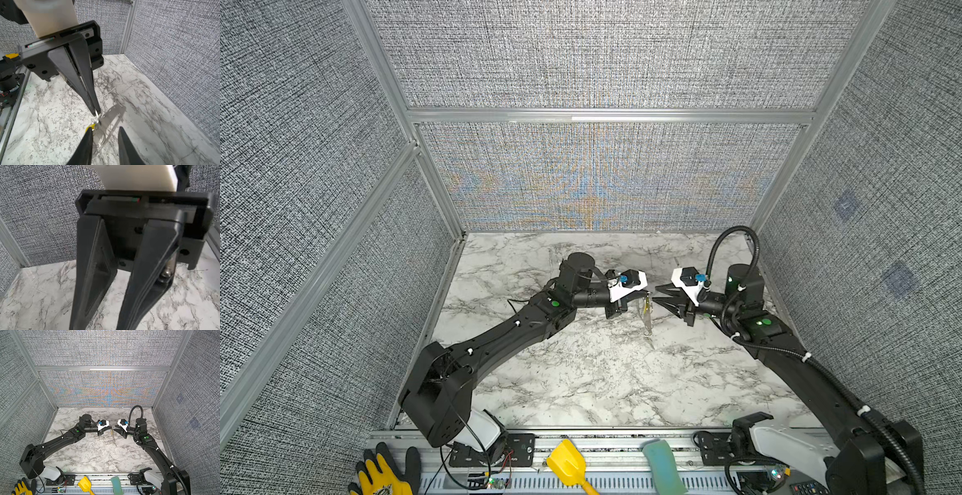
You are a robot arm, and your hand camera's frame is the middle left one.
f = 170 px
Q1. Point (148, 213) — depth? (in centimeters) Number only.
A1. 11.7

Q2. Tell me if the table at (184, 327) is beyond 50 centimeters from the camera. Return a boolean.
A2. False

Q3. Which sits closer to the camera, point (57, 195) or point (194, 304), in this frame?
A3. point (194, 304)

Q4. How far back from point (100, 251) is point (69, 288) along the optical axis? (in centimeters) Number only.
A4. 40.7

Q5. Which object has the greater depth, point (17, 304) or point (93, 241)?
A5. point (17, 304)

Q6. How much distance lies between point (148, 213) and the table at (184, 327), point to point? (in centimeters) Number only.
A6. 33.8

